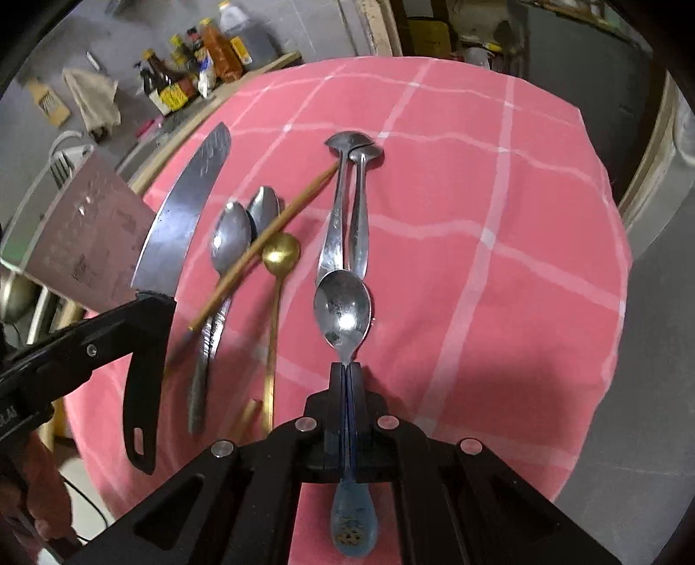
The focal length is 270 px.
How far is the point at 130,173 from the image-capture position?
551 millimetres

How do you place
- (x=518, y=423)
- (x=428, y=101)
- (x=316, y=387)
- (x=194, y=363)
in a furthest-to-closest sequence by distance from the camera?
(x=428, y=101), (x=194, y=363), (x=316, y=387), (x=518, y=423)

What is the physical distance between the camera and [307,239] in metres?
0.174

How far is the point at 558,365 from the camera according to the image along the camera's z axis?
100mm

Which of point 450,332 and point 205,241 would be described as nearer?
point 450,332

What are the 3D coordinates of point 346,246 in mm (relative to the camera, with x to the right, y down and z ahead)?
(2, -35, 161)

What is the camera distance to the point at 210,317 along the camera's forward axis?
172 millimetres

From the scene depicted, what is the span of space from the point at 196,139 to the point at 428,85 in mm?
312

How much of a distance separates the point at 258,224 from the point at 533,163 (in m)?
0.215

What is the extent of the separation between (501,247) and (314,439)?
0.132m

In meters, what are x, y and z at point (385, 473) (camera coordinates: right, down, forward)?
(0.012, 0.049, 0.065)

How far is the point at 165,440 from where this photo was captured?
145 millimetres

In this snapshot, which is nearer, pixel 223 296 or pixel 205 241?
pixel 223 296

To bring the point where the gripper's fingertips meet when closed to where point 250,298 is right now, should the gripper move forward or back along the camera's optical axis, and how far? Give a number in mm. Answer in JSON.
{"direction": "forward", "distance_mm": 40}

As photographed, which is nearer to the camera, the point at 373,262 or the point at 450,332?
the point at 450,332

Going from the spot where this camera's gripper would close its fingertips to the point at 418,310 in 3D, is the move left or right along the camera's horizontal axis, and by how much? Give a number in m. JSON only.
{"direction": "right", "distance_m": 0.037}

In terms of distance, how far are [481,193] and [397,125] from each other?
0.110m

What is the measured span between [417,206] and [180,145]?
1.535 feet

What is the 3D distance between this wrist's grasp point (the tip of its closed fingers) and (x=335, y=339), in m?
0.020

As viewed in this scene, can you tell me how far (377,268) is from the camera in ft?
0.490

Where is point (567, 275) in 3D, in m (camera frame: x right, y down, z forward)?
(0.129, -0.016, 0.113)

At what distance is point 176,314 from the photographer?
0.185m

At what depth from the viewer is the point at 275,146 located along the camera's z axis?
0.227 m

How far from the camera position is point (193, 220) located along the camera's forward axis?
0.100 meters

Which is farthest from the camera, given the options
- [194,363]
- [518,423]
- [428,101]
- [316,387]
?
[428,101]

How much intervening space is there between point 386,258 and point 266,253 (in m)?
0.079

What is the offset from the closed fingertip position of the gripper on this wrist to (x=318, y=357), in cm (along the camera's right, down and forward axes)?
(-1.5, -0.7, 1.2)
